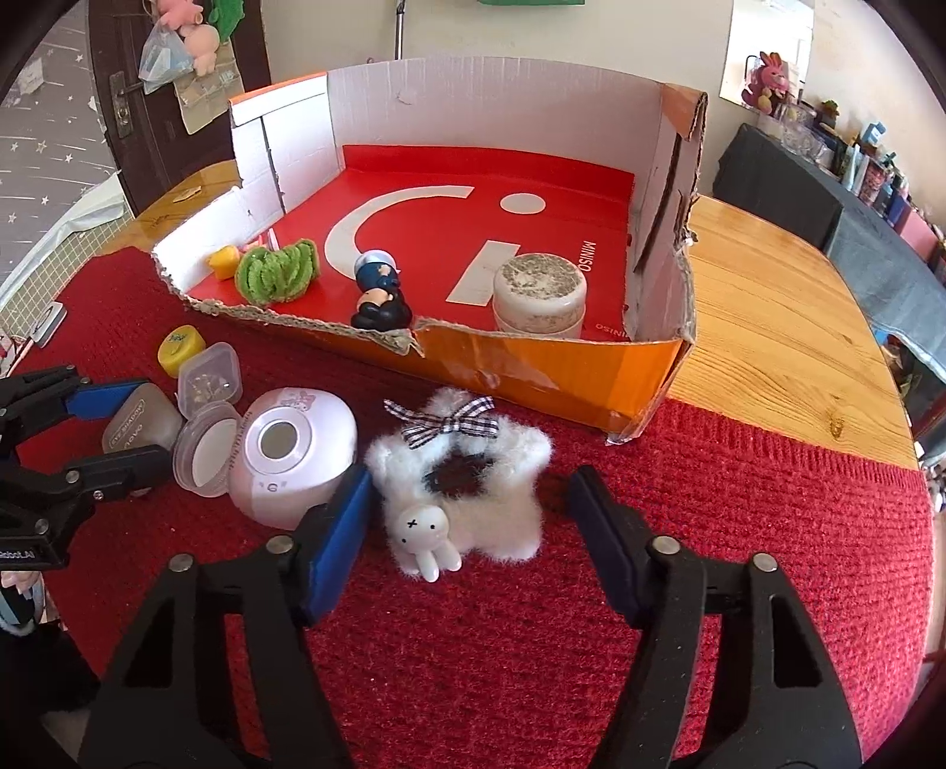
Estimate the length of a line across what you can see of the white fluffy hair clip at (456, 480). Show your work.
Physical size ≈ 5.7 cm
Endpoints: (382, 497), (550, 459)
Apparent size = √((550 − 382)² + (497 − 459)²) = 172 px
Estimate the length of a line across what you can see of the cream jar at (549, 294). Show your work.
Physical size ≈ 3.3 cm
Endpoints: (493, 290), (586, 298)
Apparent size = √((586 − 493)² + (298 − 290)²) = 93 px
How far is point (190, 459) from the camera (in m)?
0.120
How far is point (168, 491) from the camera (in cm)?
11.7
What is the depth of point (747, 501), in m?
0.107
